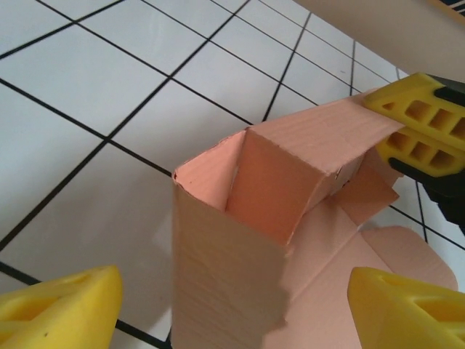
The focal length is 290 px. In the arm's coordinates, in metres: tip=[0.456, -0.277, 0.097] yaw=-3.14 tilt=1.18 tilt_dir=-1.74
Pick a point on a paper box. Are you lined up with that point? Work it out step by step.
Paper box: at (273, 203)
Where the gripper would land if lowered straight down: (235, 280)
Gap right in the picture ≈ 0.014 m
Gap up in the picture ≈ 0.031 m
Picture right, in the arm's axes = (cos(yaw), sin(yaw)) = (cos(-3.14), sin(-3.14)) = (-1.000, -0.002)
Picture up, in the arm's axes = (-sin(yaw), cos(yaw)) = (0.002, -1.000)
Move = gap right * picture right + gap up * picture up = 0.014 * (-1.000, -0.002) + 0.031 * (0.002, -1.000) = (-0.014, -0.031) m
New position = tip + move = (0.456, -0.277) + (-0.014, -0.031) = (0.442, -0.308) m
Distance to move = sqrt((-0.014)^2 + (-0.031)^2) = 0.034 m
Lined up (within 0.02 m)? 0.034 >= 0.02, so no
